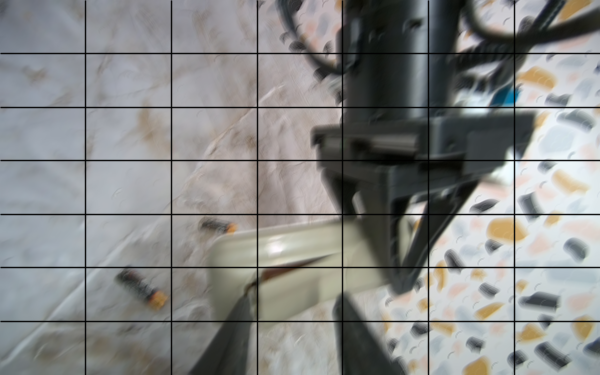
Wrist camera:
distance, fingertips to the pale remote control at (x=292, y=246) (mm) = 27
